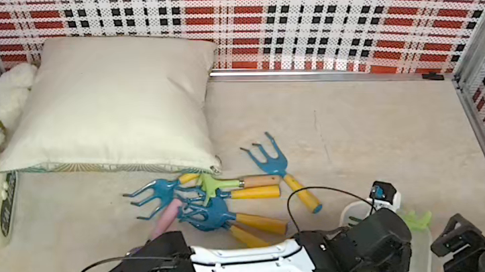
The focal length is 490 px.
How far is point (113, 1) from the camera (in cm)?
113.1
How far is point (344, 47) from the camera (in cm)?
124.9
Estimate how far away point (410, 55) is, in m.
1.242
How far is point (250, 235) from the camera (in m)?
0.947
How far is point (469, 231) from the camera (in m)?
0.648
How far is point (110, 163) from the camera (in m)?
0.953
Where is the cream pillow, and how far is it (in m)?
(115, 104), 1.020 m
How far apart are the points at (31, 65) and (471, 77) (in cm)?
107.4
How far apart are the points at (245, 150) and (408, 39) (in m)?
0.507
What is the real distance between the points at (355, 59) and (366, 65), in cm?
3.9
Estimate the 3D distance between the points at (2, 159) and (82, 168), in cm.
15.0
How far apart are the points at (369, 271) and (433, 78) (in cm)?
74.2
